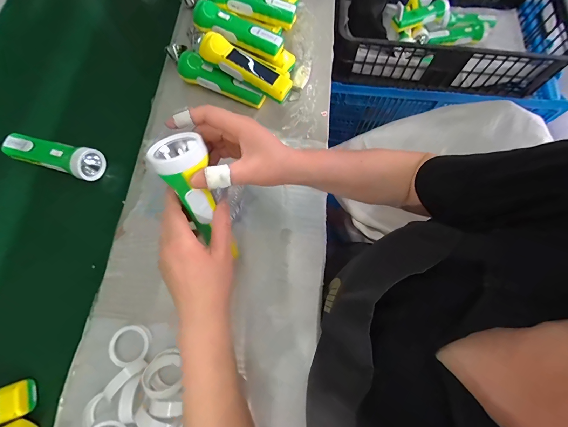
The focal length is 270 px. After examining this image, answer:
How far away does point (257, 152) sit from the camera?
280mm

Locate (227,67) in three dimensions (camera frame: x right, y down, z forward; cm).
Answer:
(-9.7, -24.9, 45.8)

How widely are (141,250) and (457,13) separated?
41.62 inches

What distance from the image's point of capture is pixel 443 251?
0.231m

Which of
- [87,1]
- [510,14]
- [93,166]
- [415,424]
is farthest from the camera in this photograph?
[510,14]

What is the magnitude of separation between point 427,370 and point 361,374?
0.048 m

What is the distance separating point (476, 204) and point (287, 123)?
0.343 m

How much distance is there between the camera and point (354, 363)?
8.44 inches

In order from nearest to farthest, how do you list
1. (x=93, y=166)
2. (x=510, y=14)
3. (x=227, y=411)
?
(x=227, y=411) → (x=93, y=166) → (x=510, y=14)

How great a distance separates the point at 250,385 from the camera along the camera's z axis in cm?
37.0

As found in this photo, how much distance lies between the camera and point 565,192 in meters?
0.187

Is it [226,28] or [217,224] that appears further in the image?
[226,28]

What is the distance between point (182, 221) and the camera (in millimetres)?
272

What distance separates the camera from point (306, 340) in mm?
384

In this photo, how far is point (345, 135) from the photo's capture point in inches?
38.20

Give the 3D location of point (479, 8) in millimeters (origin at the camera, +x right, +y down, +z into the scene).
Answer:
(590, -617, 790)

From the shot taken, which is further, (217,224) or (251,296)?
(251,296)

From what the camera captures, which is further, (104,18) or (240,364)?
(104,18)

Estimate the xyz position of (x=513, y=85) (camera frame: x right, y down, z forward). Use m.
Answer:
(0.652, -0.364, 0.745)

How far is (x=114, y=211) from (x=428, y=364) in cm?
54.3

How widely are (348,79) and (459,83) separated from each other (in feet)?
1.032

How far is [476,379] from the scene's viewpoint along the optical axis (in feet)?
0.559

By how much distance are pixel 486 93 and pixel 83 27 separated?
1.143m
